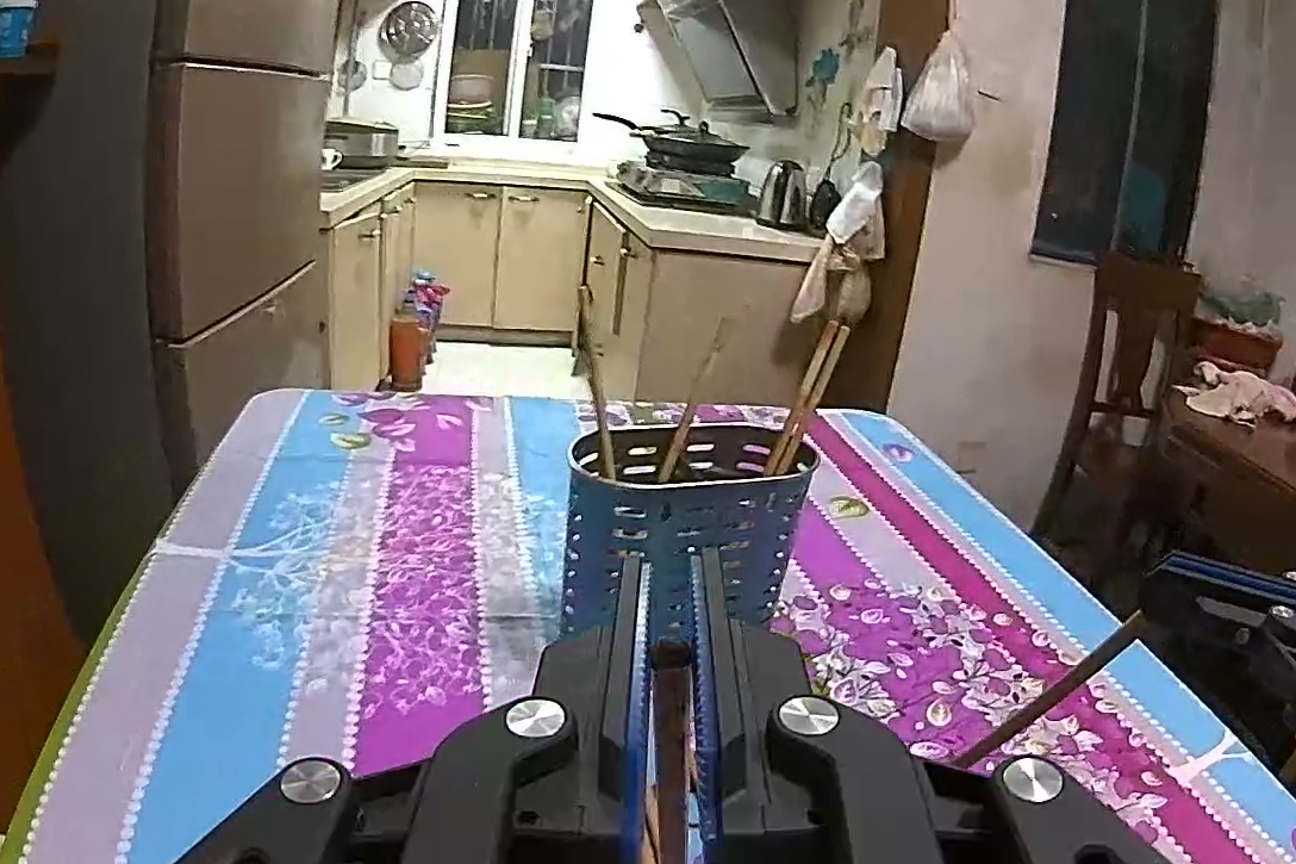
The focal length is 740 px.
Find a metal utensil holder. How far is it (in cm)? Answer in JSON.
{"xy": [724, 502], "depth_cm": 40.4}
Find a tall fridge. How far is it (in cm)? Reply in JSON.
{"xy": [148, 168], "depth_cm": 70.4}
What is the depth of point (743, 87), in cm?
250.9
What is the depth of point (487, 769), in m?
0.071
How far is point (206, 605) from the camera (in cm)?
41.5
